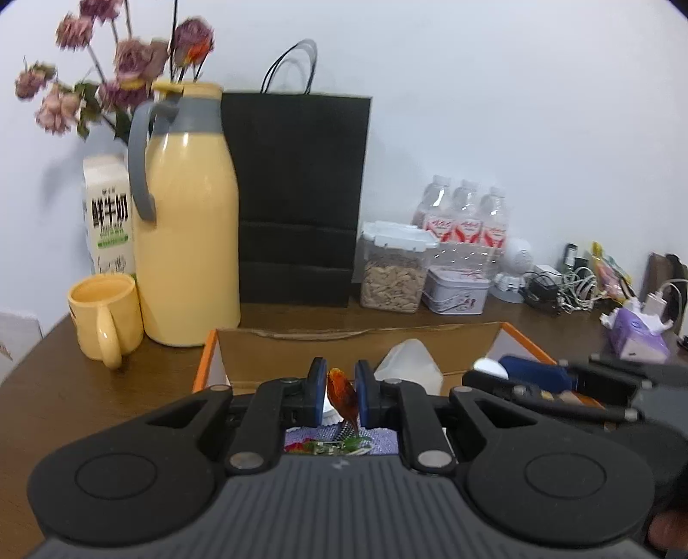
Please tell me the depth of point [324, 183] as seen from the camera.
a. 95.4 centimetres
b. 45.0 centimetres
b

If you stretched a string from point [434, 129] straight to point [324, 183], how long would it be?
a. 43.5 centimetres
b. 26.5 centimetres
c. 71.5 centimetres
b

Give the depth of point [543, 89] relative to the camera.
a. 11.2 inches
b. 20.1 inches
b

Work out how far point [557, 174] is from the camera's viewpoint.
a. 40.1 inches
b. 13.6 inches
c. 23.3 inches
c

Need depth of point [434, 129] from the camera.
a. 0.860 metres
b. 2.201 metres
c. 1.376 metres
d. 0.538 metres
d

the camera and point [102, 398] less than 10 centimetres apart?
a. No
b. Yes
a

